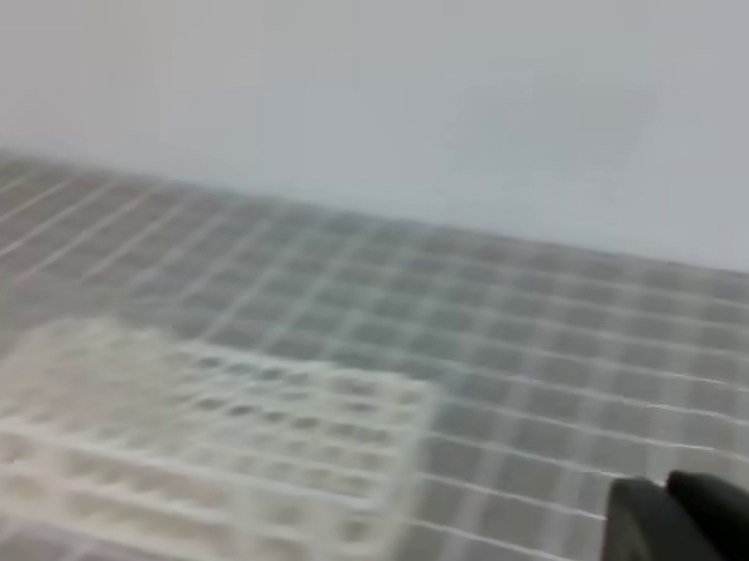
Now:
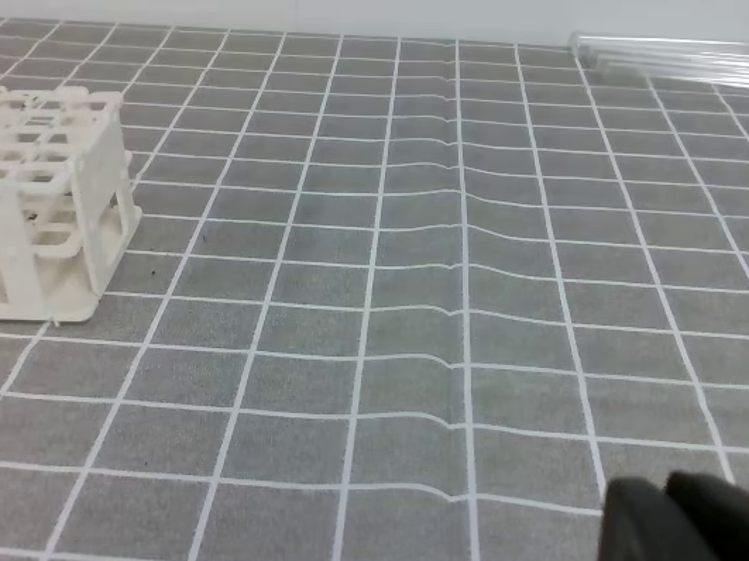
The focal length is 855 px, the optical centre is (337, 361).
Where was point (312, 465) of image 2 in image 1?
out of view
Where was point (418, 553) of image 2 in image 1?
out of view
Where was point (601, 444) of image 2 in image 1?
out of view
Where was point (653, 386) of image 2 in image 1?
out of view
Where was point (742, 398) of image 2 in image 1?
out of view
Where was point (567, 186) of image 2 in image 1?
out of view
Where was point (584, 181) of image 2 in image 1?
out of view
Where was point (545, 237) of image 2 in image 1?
out of view
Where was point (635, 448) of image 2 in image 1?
out of view
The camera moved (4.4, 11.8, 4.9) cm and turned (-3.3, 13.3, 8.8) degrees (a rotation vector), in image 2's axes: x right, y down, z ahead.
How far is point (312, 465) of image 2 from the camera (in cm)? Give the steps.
Match in image 1: out of view, so can't triangulate
Depth ≈ 31.4 cm
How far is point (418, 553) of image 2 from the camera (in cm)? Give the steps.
Match in image 1: out of view, so can't triangulate
Depth ≈ 28.2 cm
